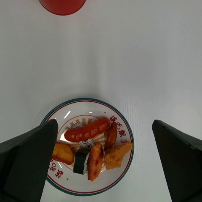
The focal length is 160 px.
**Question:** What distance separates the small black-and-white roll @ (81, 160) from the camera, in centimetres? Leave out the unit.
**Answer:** 30.3

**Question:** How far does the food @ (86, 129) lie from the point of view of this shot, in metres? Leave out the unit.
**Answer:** 0.321

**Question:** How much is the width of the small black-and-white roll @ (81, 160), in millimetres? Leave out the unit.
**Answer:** 23

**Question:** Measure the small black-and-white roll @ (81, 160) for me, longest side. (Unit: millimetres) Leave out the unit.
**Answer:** 48

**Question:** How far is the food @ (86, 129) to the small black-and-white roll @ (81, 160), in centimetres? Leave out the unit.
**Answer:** 5.7

